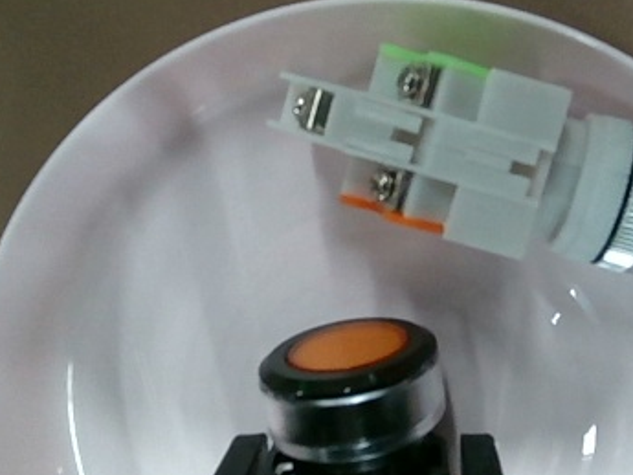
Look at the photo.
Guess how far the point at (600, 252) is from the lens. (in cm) 12.1 cm
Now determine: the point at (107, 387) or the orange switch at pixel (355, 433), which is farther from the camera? the point at (107, 387)
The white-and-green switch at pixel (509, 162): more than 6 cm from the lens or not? yes
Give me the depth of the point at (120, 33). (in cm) 16.5 cm
